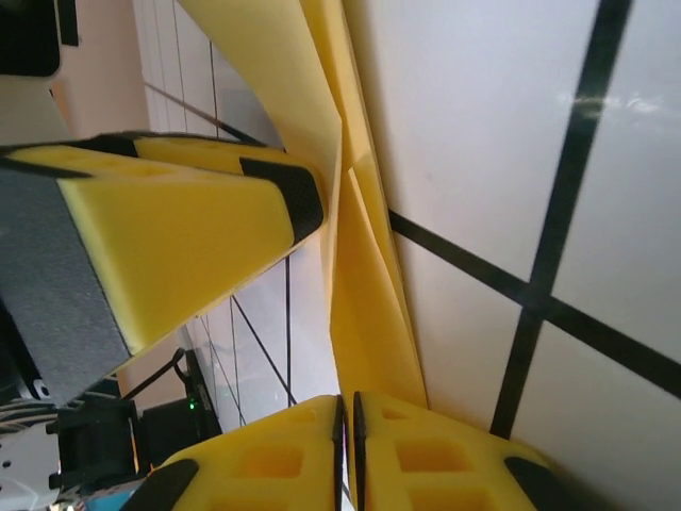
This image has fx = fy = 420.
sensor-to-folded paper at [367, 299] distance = 10 cm
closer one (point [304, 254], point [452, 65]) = point [452, 65]
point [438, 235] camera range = 8 cm
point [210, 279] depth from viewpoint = 8 cm
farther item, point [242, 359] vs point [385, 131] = point [242, 359]
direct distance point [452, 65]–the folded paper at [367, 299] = 5 cm
